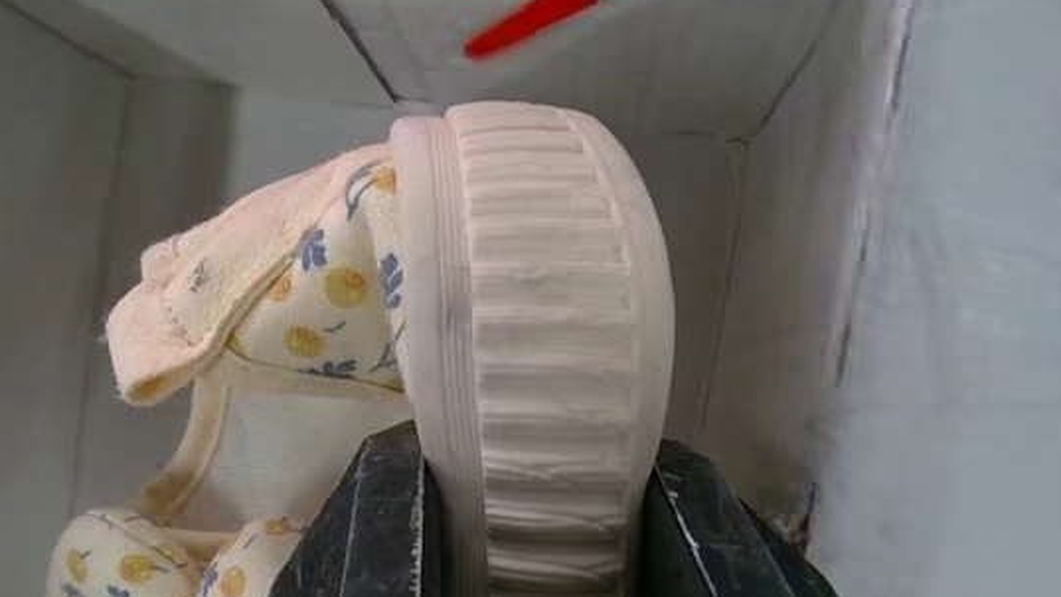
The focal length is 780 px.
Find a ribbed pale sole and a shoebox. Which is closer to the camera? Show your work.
Ribbed pale sole: at (540, 301), depth ≈ 7.4 cm
Shoebox: at (4, 72), depth ≈ 17.0 cm
Comparison: 7.4 < 17.0
Closer: ribbed pale sole
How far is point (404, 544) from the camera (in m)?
0.07
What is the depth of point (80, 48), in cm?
18.4
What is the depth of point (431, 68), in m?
0.15
